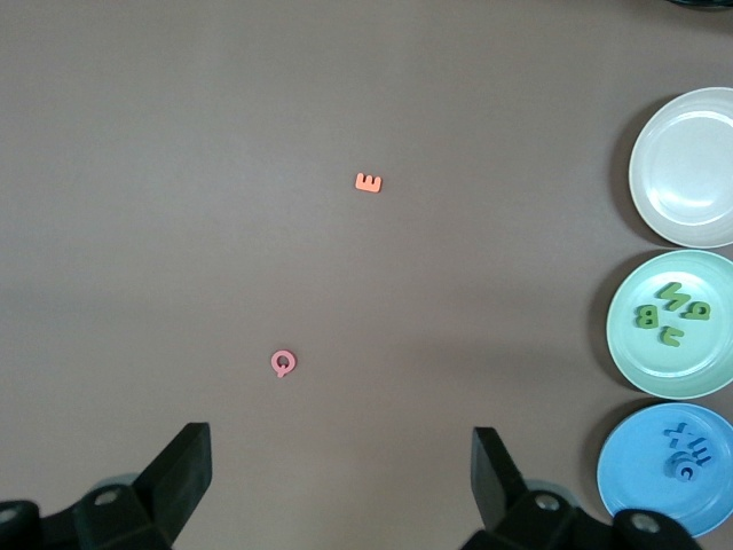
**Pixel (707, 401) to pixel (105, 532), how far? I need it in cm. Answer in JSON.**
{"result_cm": 74.1}

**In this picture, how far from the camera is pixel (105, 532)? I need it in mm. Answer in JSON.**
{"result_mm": 89}

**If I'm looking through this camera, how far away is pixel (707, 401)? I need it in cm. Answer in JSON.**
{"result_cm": 60.6}

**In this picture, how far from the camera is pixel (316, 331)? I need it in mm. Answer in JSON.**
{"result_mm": 615}

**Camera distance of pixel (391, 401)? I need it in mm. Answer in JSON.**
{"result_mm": 622}

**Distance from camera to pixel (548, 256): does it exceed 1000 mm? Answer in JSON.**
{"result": false}

